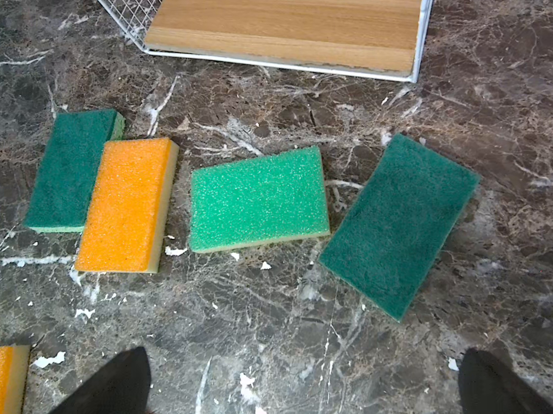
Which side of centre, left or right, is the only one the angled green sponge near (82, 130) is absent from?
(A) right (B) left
A
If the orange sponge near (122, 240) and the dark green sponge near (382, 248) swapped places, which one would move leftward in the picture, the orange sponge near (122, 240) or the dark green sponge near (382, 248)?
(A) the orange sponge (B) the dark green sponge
B
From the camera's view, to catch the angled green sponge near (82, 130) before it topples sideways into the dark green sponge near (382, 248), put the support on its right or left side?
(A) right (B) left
A
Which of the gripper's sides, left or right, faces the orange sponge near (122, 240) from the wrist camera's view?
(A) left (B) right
A
